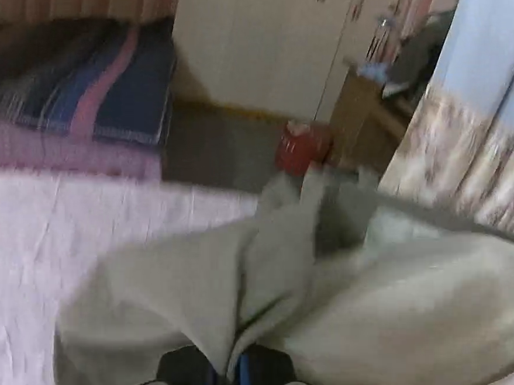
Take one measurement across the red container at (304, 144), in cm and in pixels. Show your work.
Physical size ≈ 29.8 cm
Edge pixels: (279, 141), (326, 155)
Apparent size = √((326 − 279)² + (155 − 141)²) = 49 px
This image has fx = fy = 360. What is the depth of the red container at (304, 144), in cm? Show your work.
Distance = focal length × physical size ÷ apparent size = 360 × 29.8 ÷ 49 = 218.9 cm
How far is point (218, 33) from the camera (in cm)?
226.2
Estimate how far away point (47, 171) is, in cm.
124.6
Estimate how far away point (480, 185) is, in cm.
56.9
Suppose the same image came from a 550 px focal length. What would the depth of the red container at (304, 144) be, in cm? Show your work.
Distance = focal length × physical size ÷ apparent size = 550 × 29.8 ÷ 49 = 334.5 cm
